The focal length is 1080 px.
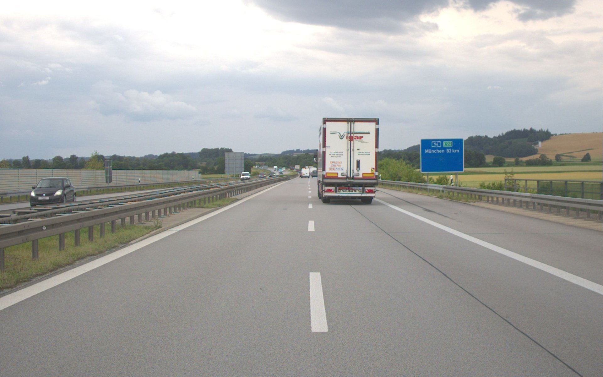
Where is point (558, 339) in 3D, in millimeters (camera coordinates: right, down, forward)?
(2422, 1436, 10060)

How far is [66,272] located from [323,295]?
4.71 metres

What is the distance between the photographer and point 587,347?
31.4 feet

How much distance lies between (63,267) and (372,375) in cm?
938

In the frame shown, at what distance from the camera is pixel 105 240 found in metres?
23.0

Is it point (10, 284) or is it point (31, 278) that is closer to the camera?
point (10, 284)

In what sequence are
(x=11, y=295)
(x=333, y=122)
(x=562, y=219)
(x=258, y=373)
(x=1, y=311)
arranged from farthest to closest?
(x=333, y=122) → (x=562, y=219) → (x=11, y=295) → (x=1, y=311) → (x=258, y=373)

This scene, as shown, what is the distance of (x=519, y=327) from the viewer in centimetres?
1076

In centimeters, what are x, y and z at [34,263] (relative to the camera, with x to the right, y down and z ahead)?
(-424, 125, 1719)

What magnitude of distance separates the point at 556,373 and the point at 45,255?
449 inches

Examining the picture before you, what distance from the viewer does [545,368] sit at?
8.51 m

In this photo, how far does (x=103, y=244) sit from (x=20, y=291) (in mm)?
8181

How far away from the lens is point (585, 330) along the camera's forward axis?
1059cm

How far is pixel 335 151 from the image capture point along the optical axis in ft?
159

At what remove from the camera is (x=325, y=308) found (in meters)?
12.2

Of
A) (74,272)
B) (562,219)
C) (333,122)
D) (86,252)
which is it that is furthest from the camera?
(333,122)

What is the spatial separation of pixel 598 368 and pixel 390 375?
169 cm

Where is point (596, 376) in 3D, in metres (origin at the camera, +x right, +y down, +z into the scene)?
(2.26, 1.45, 8.18)

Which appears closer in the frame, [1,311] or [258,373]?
[258,373]

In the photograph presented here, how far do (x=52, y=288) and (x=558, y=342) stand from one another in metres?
6.90

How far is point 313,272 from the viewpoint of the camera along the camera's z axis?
54.5 feet

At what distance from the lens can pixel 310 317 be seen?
37.4ft

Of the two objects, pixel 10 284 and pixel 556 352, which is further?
pixel 10 284
